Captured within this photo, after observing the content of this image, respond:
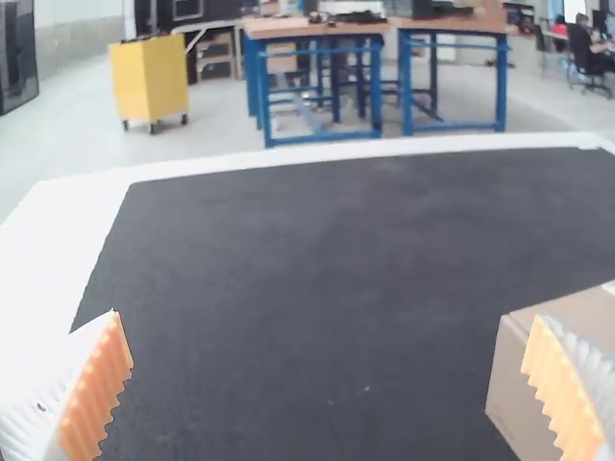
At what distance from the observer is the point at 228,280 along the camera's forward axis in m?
0.581

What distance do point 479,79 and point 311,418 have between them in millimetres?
6168

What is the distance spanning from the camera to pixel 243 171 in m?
0.934

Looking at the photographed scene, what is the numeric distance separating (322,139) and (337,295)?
283.2cm

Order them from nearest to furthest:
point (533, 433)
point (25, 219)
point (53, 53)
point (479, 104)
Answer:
point (533, 433), point (25, 219), point (479, 104), point (53, 53)

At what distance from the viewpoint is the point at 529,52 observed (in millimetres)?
6521

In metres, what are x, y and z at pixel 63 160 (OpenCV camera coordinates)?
(-2.153, -0.637, 3.722)

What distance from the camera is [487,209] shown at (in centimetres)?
74.2

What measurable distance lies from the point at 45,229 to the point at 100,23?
7432 millimetres

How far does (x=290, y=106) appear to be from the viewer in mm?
4586

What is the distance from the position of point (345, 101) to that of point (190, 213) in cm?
393.9

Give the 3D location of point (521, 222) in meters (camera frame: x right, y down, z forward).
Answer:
(0.264, -0.025, 0.698)

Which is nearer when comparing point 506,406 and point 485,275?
point 506,406

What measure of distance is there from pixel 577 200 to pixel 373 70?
2.403m

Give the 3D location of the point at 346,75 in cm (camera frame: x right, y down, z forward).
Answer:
(13.0, -143.3, 443.9)

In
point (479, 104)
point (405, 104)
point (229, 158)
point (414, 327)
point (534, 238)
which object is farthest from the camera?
point (479, 104)

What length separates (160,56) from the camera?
411.9cm

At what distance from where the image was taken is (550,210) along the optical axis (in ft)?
2.408

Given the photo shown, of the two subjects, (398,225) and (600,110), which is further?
(600,110)

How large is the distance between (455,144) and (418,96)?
145.14 inches

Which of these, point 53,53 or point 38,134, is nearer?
point 38,134

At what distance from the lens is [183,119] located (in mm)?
4483

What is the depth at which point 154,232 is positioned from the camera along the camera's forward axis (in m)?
0.709
